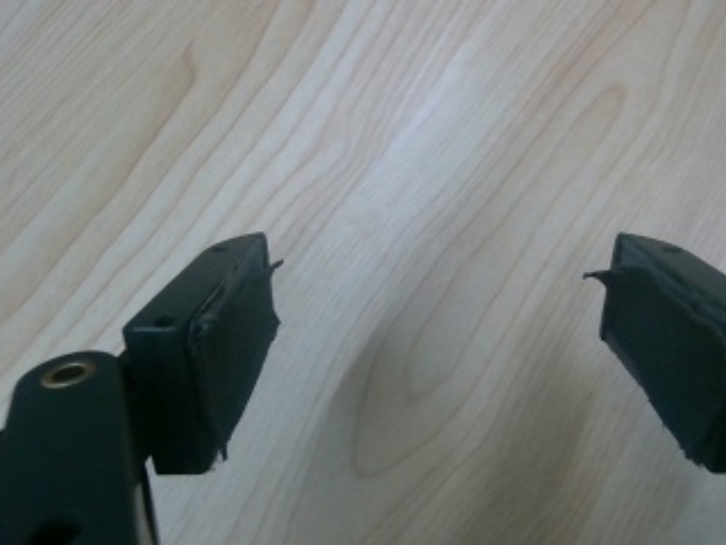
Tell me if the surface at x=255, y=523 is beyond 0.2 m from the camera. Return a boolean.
false

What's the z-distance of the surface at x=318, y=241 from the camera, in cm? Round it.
14

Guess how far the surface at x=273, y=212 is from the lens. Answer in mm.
147

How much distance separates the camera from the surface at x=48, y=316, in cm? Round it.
15

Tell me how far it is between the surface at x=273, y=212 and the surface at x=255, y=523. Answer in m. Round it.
0.08

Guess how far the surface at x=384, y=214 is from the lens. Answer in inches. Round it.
6

